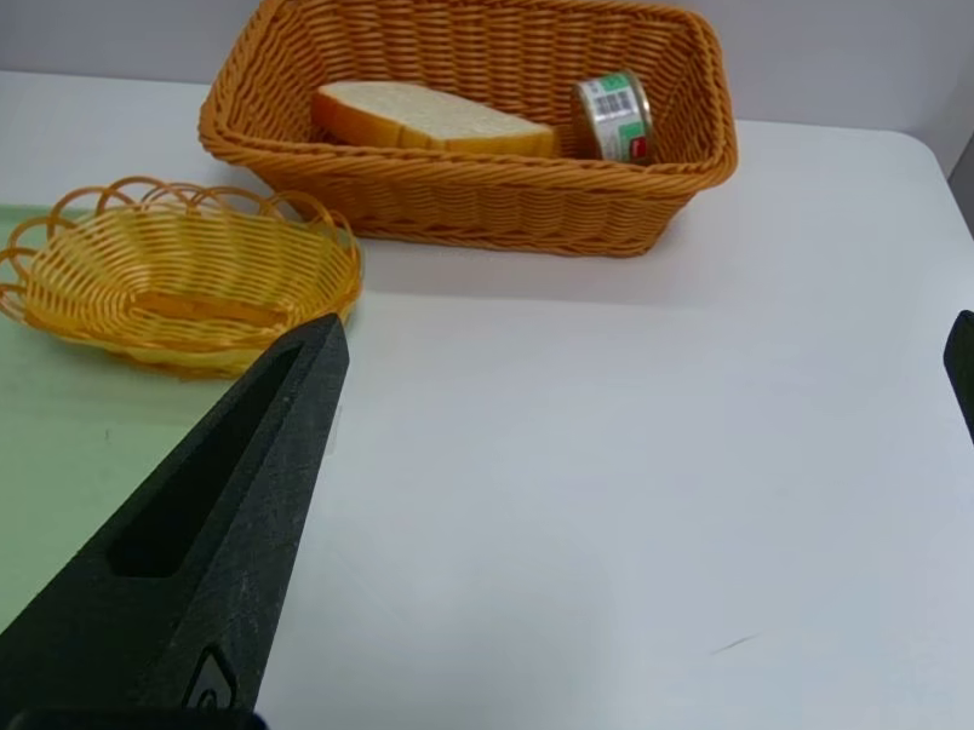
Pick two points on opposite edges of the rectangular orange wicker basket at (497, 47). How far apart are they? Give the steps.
Real size: about 29.2 cm
Edges: (208, 96), (734, 140)
Apparent size = sqrt((734 - 208)^2 + (140 - 96)^2) = 528 px
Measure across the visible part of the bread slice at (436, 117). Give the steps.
Real size: about 13.8 cm
Edges: (313, 109), (537, 124)
Apparent size = sqrt((537 - 313)^2 + (124 - 109)^2) = 225 px
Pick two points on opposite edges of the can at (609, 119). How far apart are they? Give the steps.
Real size: about 4.6 cm
Edges: (575, 122), (650, 116)
Apparent size = sqrt((650 - 575)^2 + (122 - 116)^2) = 75 px
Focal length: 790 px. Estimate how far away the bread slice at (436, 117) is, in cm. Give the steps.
Distance = focal length * real size / apparent size = 790 * 13.8 / 225 = 48.5 cm
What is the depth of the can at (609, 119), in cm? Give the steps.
Distance = focal length * real size / apparent size = 790 * 4.6 / 75 = 48.5 cm
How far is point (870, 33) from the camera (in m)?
0.552
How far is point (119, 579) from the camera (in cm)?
7.1
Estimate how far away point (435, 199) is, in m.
0.447
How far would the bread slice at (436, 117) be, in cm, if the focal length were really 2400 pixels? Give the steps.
Distance = focal length * real size / apparent size = 2400 * 13.8 / 225 = 147.2 cm
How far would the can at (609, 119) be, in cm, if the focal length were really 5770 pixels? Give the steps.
Distance = focal length * real size / apparent size = 5770 * 4.6 / 75 = 353.9 cm
